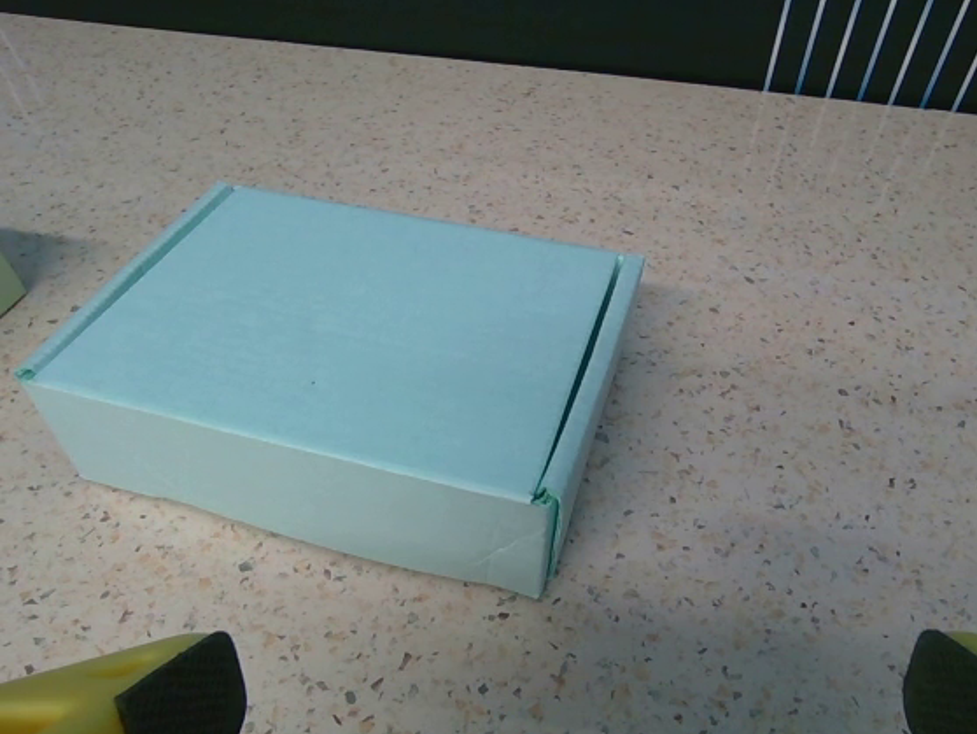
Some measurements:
Give the along-axis distance from the fingertip plane to the light blue cardboard box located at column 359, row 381.

10.0cm

How far must the arm move sideways so the gripper is aligned with the light blue cardboard box?

5.6cm to the left

